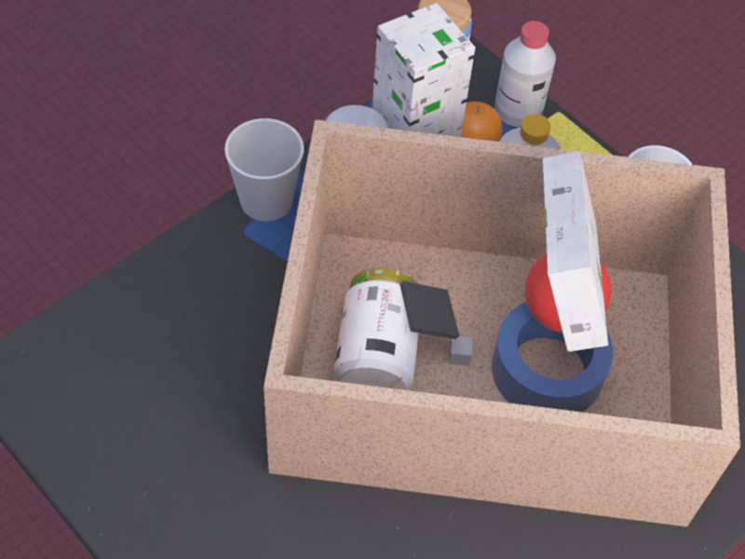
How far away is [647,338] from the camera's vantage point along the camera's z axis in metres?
1.264

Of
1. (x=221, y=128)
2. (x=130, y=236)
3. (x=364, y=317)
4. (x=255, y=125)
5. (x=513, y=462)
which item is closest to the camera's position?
(x=513, y=462)

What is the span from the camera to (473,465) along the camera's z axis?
1099mm

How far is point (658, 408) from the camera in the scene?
121.9cm

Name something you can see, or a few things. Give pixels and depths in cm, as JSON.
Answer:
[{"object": "tile", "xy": [428, 310], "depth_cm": 118.9}, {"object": "block", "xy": [461, 351], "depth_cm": 122.1}]

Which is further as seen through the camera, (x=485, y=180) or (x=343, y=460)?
(x=485, y=180)

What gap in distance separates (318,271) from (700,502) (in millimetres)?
451

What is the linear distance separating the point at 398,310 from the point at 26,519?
2.861 feet

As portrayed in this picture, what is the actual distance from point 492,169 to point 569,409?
248 mm

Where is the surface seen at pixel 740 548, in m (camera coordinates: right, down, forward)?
(0.550, 0.401, 1.817)

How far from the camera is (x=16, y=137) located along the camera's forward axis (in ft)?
7.191

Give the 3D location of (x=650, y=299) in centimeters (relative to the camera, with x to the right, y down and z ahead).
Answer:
(29.5, 2.1, 129.2)

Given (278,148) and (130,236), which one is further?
(130,236)

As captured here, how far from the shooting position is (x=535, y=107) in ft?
4.589

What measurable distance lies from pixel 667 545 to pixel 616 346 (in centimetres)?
21.6

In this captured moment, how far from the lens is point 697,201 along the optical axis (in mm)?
1203

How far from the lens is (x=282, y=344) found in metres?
1.047

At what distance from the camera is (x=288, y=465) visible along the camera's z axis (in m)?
1.145
